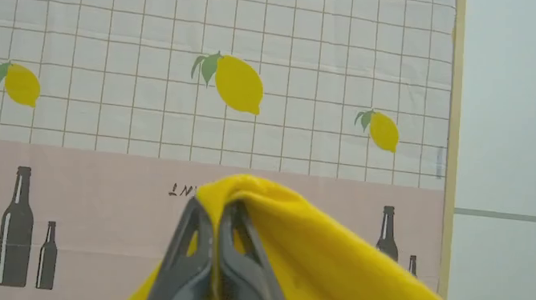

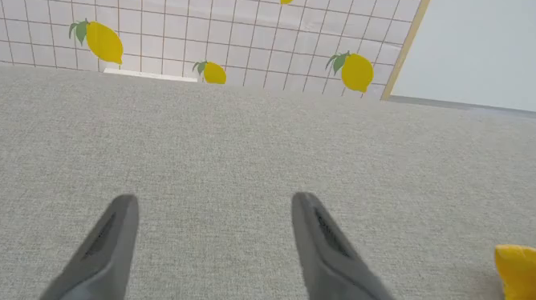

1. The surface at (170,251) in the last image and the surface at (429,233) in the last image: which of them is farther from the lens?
surface at (429,233) in the last image
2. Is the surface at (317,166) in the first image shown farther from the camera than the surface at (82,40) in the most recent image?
no
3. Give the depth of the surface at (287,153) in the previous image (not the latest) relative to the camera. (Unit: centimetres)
56.6
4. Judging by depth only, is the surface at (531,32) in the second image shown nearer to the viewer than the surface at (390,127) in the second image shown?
no
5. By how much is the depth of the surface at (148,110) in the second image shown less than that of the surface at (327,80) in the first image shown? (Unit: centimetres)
26.1
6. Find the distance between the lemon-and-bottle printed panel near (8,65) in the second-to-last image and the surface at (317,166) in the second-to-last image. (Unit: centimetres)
45.0
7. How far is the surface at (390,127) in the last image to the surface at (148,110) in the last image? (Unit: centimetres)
22.7
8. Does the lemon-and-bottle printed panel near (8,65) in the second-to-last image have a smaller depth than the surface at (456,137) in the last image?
no
